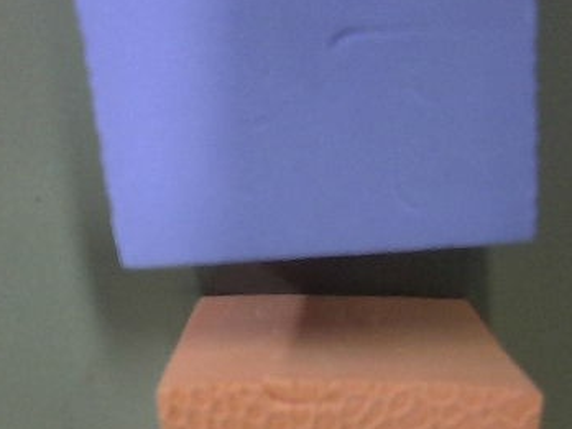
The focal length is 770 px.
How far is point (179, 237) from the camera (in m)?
0.112
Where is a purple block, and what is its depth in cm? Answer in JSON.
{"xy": [311, 56], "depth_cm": 10.4}
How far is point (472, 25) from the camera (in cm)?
10.2
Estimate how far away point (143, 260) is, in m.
0.114
